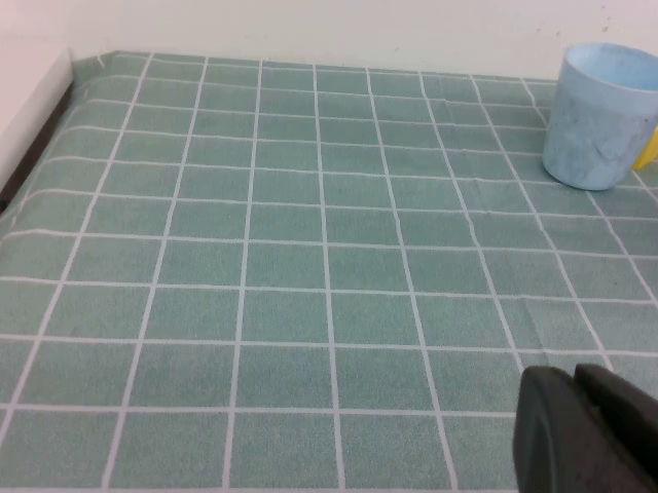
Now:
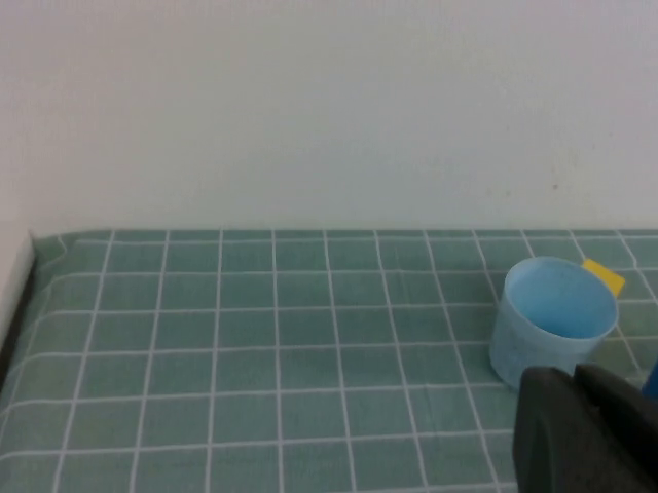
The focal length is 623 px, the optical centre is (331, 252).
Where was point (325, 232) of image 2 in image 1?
[367, 69]
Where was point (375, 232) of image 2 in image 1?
[419, 72]
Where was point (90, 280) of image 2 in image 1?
[129, 82]
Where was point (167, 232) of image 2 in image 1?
[206, 58]
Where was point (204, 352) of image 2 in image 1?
[243, 140]
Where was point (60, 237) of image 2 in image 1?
[99, 57]
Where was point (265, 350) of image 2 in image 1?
[306, 144]
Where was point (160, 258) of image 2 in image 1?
[199, 73]
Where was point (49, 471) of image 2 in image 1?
[82, 206]
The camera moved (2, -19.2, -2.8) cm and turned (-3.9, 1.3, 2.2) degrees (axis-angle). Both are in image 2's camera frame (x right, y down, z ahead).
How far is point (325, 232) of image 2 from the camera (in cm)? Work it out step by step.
In image 1: (367, 69)
Lens distortion: small
Without the rotation = (367, 69) rotated by (3.9, -1.3, -2.2) degrees = (345, 21)
Parallax in y = 21 - 232 = -211 px
Pixels from centre = 21 - 252 = -231 px
Depth = (focal length * move down - pixels from centre * move ahead) / parallax = (623 * (-19.2) - (-231) * (-2.8)) / (-211) = (-11961.6 - 646.8) / (-211) = -12608.4 / (-211) = 59.8 cm
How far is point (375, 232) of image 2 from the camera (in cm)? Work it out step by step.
In image 1: (419, 72)
Lens distortion: small
Without the rotation = (419, 72) rotated by (3.9, -1.3, -2.2) degrees = (399, 23)
Parallax in y = 23 - 232 = -209 px
Pixels from centre = 23 - 252 = -229 px
Depth = (focal length * move down - pixels from centre * move ahead) / parallax = (623 * (-19.2) - (-229) * (-2.8)) / (-209) = (-11961.6 - 641.2) / (-209) = -12602.8 / (-209) = 60.3 cm
